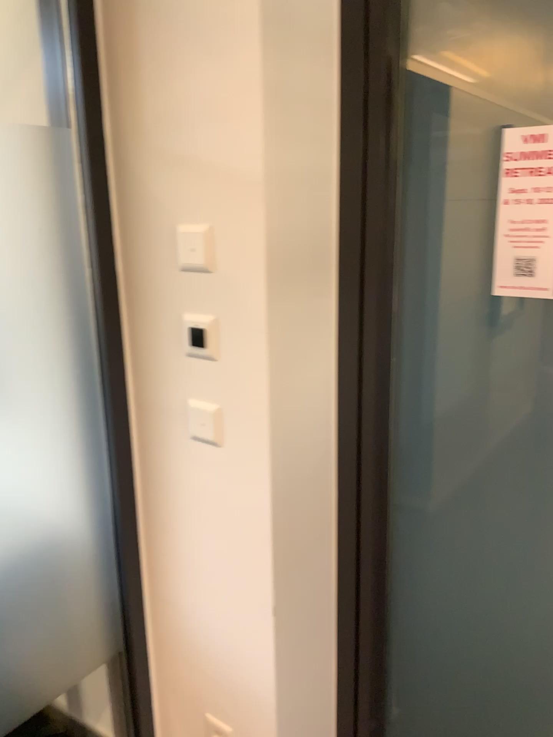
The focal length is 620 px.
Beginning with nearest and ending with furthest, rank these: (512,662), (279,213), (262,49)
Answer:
(262,49) → (279,213) → (512,662)

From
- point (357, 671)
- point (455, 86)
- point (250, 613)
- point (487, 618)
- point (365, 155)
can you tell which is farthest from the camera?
point (455, 86)

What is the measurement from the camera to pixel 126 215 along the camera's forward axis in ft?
4.38

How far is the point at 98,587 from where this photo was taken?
147 cm

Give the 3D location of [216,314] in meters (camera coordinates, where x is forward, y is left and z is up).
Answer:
(1.20, 0.12, 0.09)

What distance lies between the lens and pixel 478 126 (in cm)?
301

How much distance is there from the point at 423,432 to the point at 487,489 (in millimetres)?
672

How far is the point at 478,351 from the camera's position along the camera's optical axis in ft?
11.6

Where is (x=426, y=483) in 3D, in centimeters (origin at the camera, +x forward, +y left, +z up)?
(330, -81, -66)

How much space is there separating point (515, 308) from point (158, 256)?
305 cm

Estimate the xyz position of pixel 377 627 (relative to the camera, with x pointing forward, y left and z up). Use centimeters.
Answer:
(149, -25, -65)

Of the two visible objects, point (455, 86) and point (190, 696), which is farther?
point (455, 86)

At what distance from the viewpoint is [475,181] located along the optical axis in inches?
119

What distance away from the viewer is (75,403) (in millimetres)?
1365

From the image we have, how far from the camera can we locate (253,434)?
1216 mm

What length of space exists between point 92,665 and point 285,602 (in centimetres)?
54

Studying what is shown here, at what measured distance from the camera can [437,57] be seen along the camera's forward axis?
8.71 ft

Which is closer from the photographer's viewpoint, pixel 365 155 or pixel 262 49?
pixel 262 49

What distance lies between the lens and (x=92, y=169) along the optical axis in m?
1.29

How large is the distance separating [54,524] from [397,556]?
6.39ft

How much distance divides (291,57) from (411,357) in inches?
78.3

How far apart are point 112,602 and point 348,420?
0.75 m
